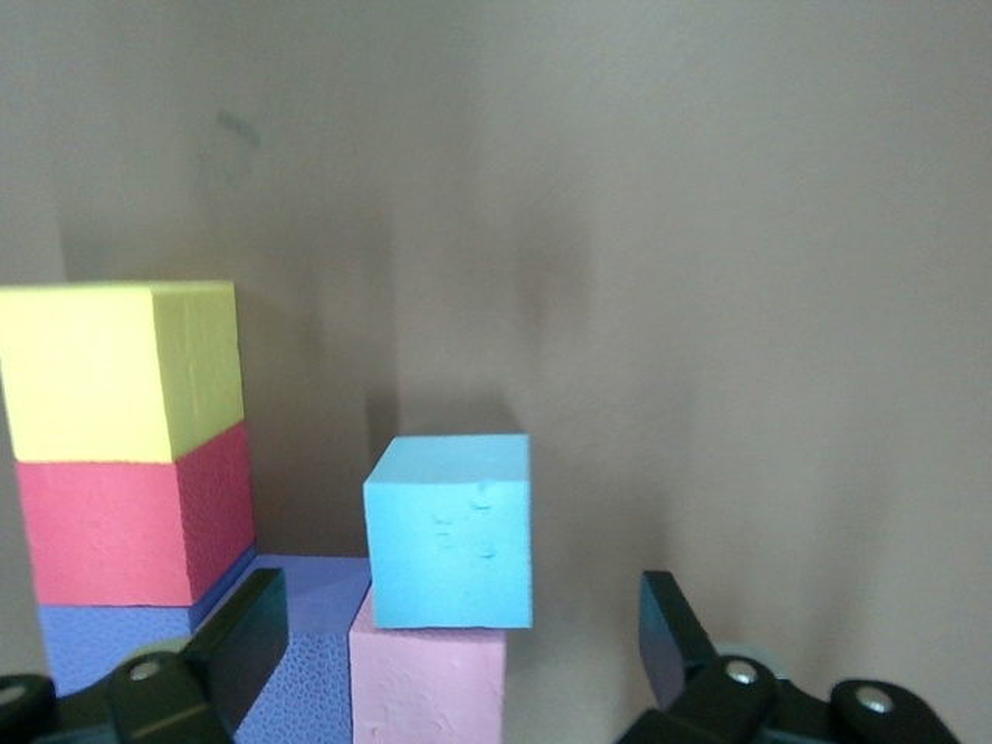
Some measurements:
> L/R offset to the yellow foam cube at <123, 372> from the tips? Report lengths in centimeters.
Close to 12.1 cm to the left.
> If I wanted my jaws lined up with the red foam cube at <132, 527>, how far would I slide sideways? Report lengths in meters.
Something like 0.124 m to the left.
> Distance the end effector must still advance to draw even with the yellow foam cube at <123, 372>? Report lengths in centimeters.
4.7 cm along the approach axis.
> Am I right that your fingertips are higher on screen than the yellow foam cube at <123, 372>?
No.
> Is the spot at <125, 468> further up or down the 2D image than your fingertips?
The spot at <125, 468> is further up in the 2D image.
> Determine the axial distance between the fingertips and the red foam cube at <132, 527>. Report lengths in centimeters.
5.3 cm along the approach axis.
